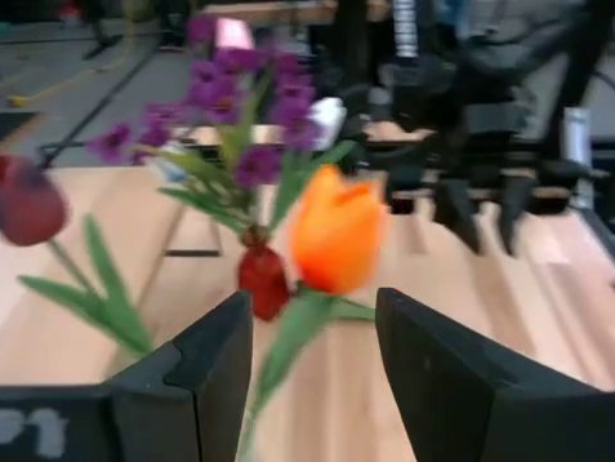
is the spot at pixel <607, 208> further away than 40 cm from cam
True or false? true
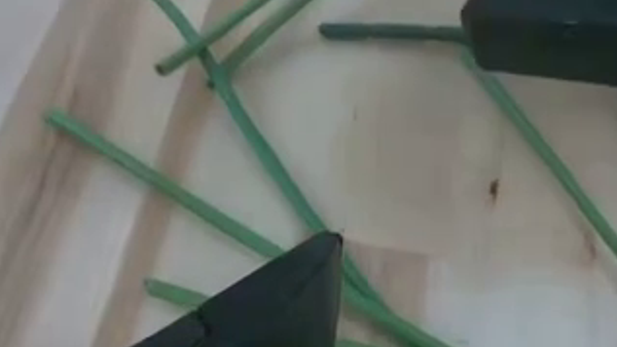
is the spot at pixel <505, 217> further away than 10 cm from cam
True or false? true
